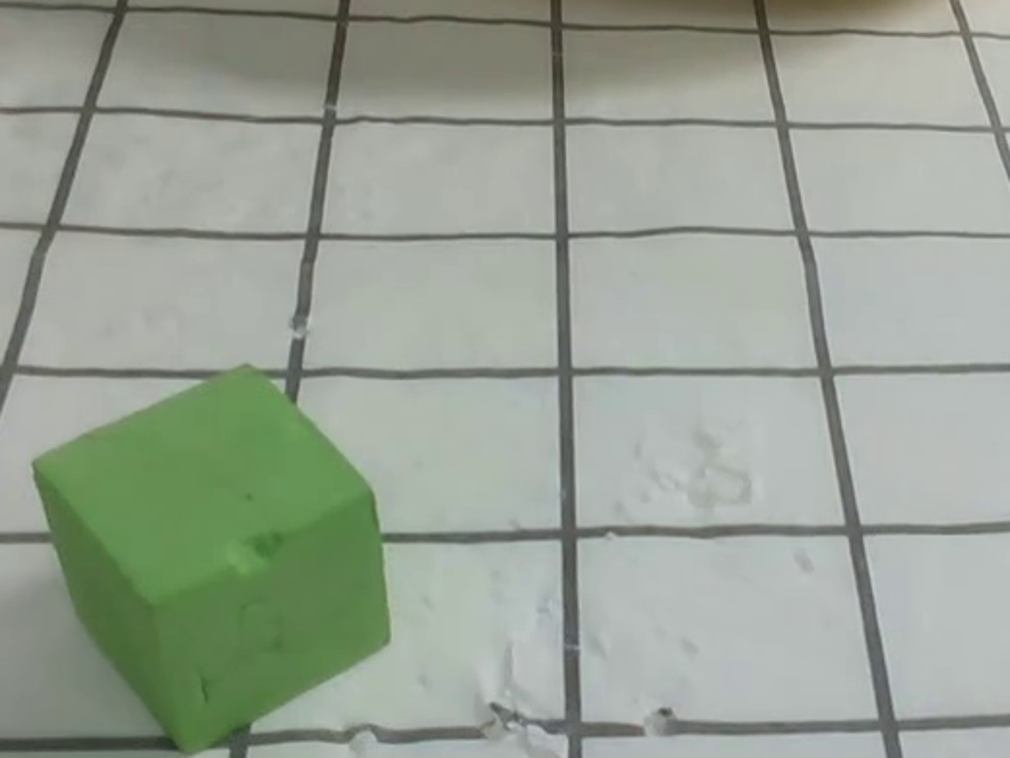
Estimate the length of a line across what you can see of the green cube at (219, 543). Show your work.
Physical span ≈ 4.6 cm
Edge pixels: (152, 407), (295, 695)
Span in pixels = sqrt((295 - 152)^2 + (695 - 407)^2) = 322 px
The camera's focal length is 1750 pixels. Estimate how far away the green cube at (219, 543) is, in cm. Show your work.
Distance from the camera = focal length * physical span / span in pixels = 1750 * 4.6 / 322 = 25.0 cm
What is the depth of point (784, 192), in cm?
36.1
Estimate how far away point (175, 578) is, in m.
0.228
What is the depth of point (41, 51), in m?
0.376
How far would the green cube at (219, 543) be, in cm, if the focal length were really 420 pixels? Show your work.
Distance from the camera = focal length * physical span / span in pixels = 420 * 4.6 / 322 = 6.0 cm
